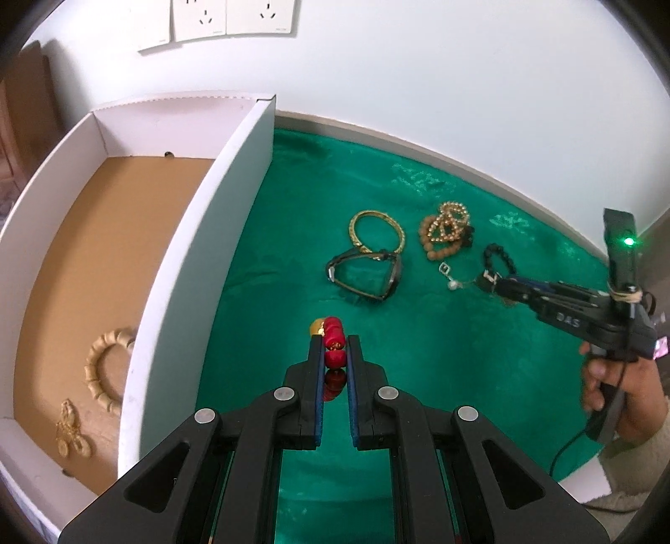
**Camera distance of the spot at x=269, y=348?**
0.217 m.

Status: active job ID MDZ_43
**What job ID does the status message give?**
MDZ_43

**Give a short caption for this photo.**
Sorting jewellery on a table

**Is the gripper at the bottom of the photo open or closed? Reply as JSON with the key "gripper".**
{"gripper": "closed"}

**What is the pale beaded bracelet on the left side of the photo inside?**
A white-sided box

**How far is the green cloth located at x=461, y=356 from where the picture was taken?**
0.248 m.

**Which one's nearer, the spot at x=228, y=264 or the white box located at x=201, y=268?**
The white box located at x=201, y=268.

